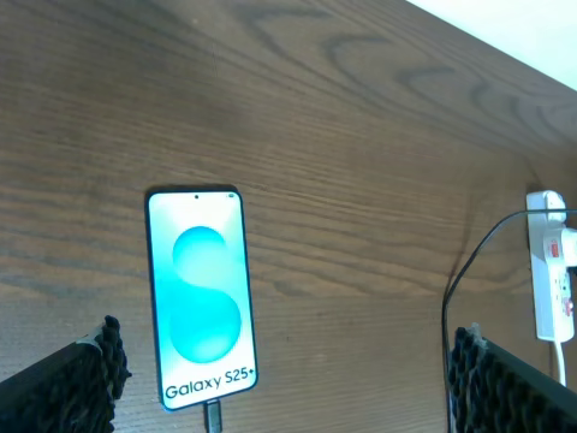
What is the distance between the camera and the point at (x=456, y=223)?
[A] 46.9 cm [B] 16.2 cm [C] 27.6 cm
[A]
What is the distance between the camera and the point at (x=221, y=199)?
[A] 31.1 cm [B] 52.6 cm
[A]
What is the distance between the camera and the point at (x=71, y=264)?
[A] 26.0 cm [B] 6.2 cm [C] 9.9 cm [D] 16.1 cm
[A]
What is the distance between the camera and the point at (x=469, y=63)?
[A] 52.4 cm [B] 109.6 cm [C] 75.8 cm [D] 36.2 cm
[A]
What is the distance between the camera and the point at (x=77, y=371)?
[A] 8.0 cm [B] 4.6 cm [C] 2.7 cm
[A]
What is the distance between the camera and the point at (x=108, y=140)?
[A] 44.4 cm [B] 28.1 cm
[B]
